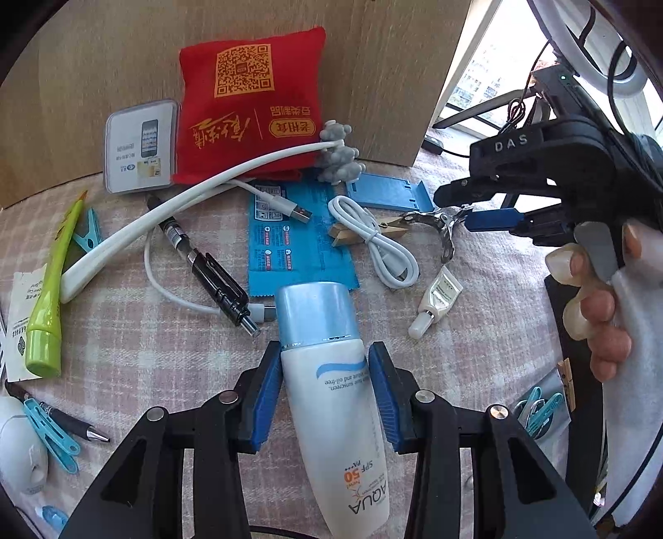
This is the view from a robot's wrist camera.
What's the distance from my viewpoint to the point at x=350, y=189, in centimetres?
19.0 cm

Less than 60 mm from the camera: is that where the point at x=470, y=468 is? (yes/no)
No

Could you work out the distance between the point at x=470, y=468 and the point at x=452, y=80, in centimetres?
39.9 cm

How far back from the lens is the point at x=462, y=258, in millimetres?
193 mm

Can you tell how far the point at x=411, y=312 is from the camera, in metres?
0.161 m

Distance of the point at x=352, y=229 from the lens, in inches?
6.0 in

